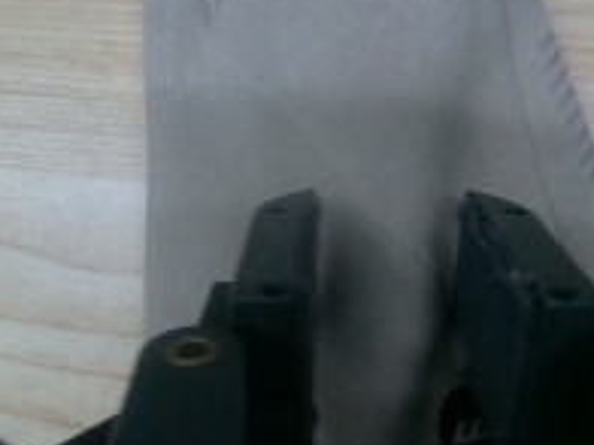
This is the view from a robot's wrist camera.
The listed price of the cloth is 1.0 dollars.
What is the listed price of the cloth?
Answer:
The listed price of the cloth is 1.0 dollars.
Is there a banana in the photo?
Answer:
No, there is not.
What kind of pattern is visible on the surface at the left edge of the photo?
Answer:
The surface has a light wood-grain pattern.
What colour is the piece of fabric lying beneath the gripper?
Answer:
Grey.
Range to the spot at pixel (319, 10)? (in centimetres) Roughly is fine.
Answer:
Approximately 13 centimeters
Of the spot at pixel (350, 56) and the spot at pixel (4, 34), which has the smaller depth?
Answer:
The spot at pixel (350, 56)
